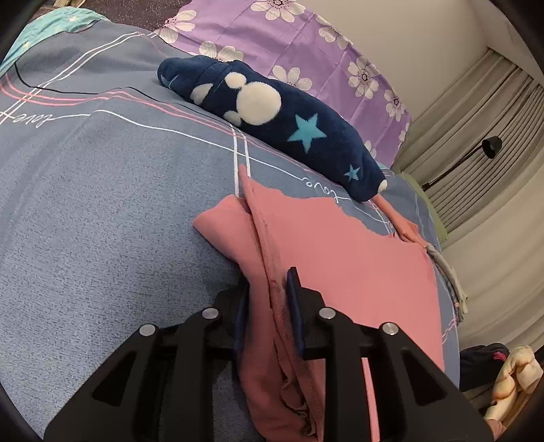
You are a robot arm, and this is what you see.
At what distance from the camera does the pink garment near [357, 255] appear?

About 7.5 inches

At what distance from the camera does pixel [301, 187] appear?

About 8.8 inches

At what distance from the camera does the blue-grey bedspread near [101, 203] appear?

About 3.5 inches

At what distance from the camera does pixel [222, 377] appear?

About 2.9 inches

At what distance from the camera does pixel [158, 101] appear?

About 7.1 inches

